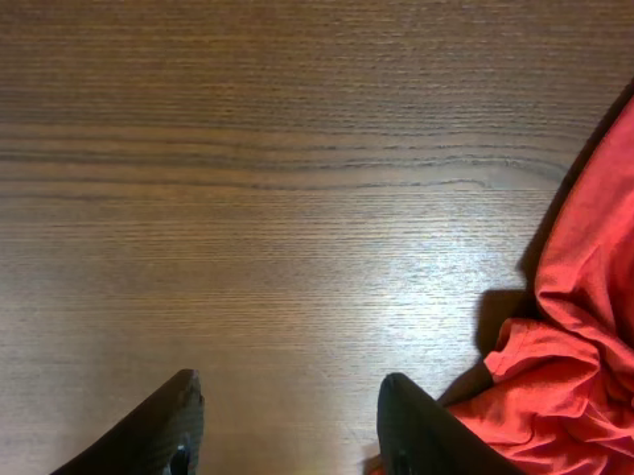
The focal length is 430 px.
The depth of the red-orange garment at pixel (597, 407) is 9.8in.
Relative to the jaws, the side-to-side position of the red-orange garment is 7.1in right.
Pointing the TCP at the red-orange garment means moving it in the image down.
